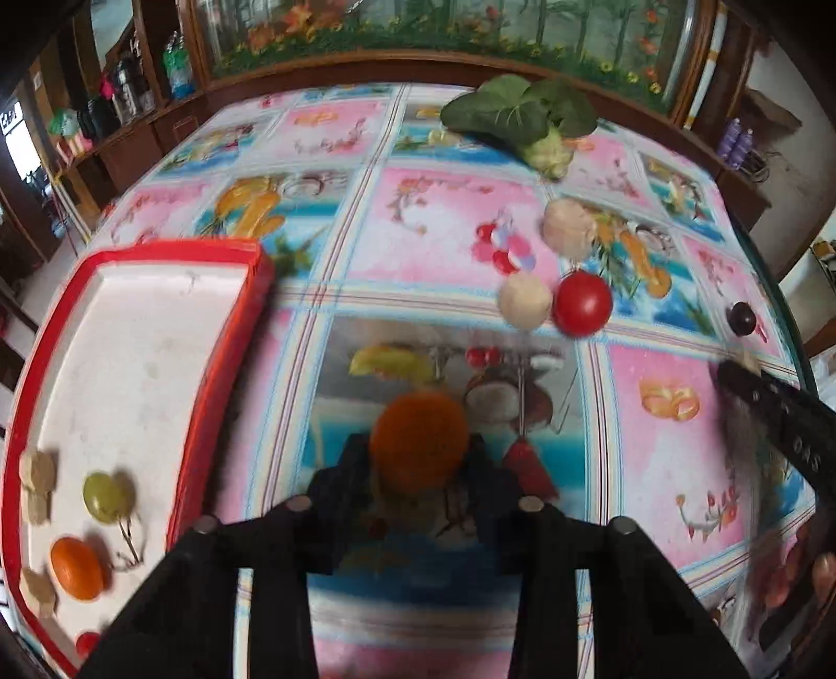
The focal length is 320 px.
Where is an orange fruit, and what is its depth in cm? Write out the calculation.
Pixel: (419, 437)
Edge pixels: (370, 457), (467, 426)
Size in pixels = sqrt((467 - 370)^2 + (457 - 426)^2) = 102 px
Actual size ≈ 3.4 cm
Depth = focal length * actual size / size in pixels = 320 * 3.4 / 102 = 10.7 cm
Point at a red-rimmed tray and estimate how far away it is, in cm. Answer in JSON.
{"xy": [158, 361], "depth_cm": 13.6}
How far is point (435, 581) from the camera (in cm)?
10.0
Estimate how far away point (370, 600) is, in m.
0.096
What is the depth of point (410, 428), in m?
0.101
